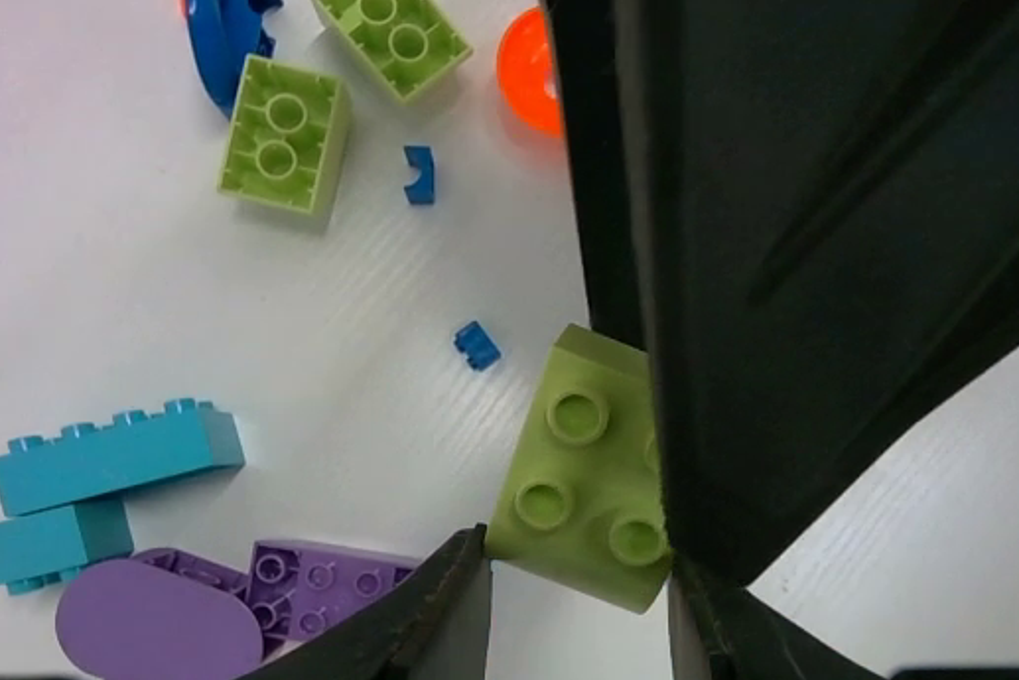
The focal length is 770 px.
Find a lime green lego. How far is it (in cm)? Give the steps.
Position in the image: (288, 123)
Endpoints: (271, 206), (304, 72)
Span in pixels = sqrt((304 - 271)**2 + (206 - 72)**2) = 138 px
Physical span ~ 4.7 cm
Depth = focal length * physical span / span in pixels = 770 * 4.7 / 138 = 26.2 cm
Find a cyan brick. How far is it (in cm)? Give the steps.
Position in the image: (136, 452)
Endpoints: (109, 425), (123, 490)
Span in pixels = sqrt((123 - 109)**2 + (490 - 425)**2) = 66 px
Physical span ~ 2.1 cm
Depth = focal length * physical span / span in pixels = 770 * 2.1 / 66 = 24.5 cm
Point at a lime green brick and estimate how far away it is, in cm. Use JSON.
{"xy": [395, 28], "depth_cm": 26.2}
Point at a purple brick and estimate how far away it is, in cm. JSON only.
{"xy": [306, 586], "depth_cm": 25.9}
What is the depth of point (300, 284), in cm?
27.7
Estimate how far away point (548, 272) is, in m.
0.29
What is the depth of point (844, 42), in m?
0.07
